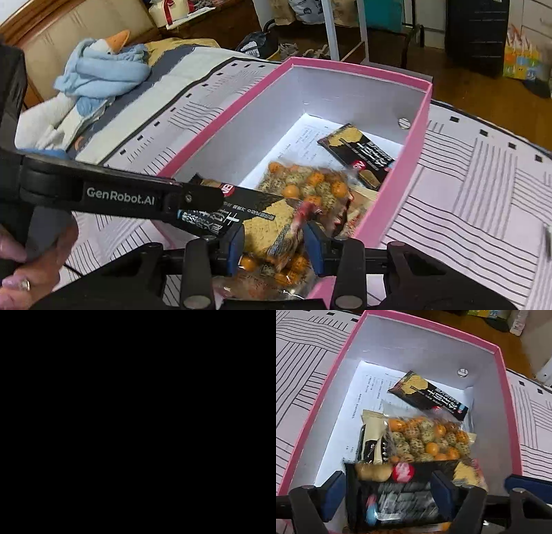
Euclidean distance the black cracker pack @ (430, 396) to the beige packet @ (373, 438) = 5.1 inches
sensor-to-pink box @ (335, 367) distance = 9.1 inches
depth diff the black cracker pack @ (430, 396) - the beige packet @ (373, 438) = 3.4 inches
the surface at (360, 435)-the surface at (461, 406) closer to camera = the surface at (360, 435)
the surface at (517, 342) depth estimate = 62.3 inches
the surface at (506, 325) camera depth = 64.1 inches
